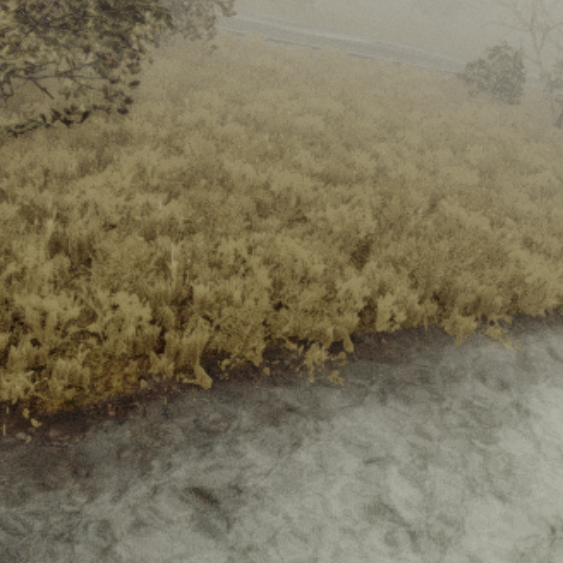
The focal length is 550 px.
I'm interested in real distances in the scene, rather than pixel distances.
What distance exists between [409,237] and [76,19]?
5285mm

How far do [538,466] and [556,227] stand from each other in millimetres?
4376

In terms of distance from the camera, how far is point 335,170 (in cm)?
837

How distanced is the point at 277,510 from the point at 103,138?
19.2 feet

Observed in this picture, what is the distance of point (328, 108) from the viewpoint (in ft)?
39.7

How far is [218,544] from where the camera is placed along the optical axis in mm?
3850

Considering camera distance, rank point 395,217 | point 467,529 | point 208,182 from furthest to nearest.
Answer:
1. point 208,182
2. point 395,217
3. point 467,529

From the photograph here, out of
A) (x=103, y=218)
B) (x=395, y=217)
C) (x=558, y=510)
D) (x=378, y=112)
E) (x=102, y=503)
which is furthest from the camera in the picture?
(x=378, y=112)

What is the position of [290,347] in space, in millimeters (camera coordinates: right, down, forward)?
(108, 566, 5303)

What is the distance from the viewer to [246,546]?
12.7ft

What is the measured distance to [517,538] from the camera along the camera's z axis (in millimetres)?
4380

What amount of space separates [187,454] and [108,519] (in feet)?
2.12

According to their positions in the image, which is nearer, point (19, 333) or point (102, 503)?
point (102, 503)

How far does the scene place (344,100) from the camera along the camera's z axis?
40.3 ft

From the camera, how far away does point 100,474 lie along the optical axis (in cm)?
398

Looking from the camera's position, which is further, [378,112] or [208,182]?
[378,112]

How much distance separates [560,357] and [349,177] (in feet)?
14.5

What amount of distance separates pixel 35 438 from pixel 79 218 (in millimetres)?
2280

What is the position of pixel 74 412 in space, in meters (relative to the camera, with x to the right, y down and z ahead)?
(-1.46, 0.88, 4.27)

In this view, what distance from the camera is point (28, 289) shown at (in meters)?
4.86

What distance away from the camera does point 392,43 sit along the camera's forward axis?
25.3 metres

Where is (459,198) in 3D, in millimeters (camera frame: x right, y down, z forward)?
(2876, -1370, 8563)

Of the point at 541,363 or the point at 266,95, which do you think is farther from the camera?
the point at 266,95
